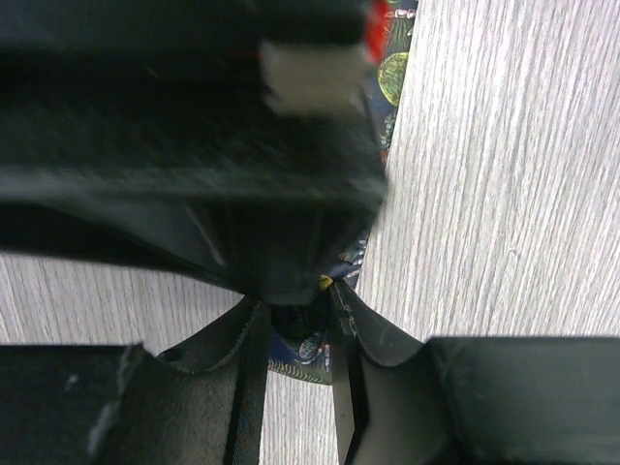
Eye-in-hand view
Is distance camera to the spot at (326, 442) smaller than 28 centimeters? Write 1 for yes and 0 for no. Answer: 1
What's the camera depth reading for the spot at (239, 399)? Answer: The spot at (239, 399) sits about 7 centimeters away.
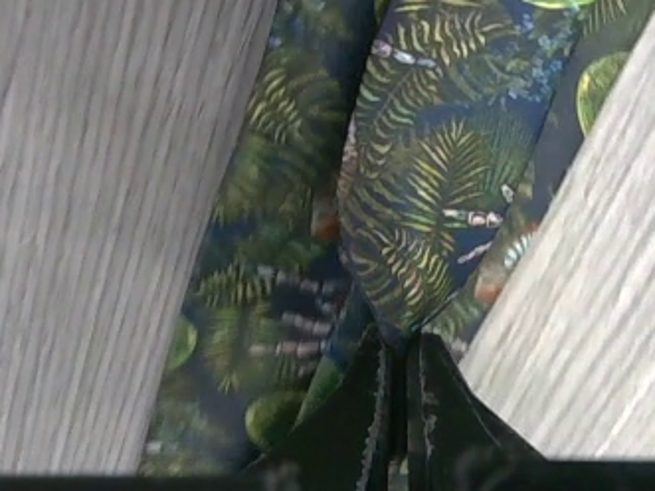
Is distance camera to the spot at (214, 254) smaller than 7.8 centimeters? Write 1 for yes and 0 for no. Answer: 0
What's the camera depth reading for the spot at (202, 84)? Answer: The spot at (202, 84) sits about 14 centimeters away.
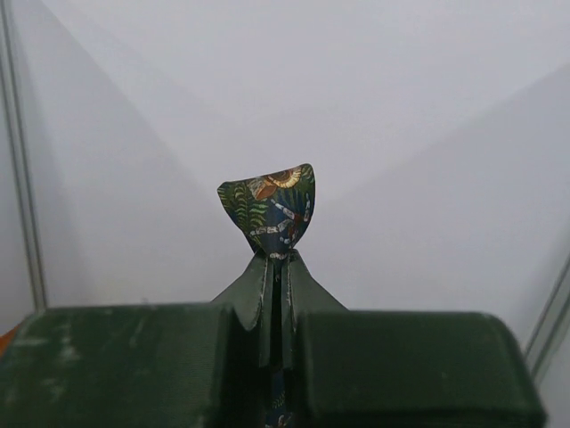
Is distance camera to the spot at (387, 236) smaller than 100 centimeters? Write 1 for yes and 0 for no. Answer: 1
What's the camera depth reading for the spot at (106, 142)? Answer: The spot at (106, 142) sits about 72 centimeters away.
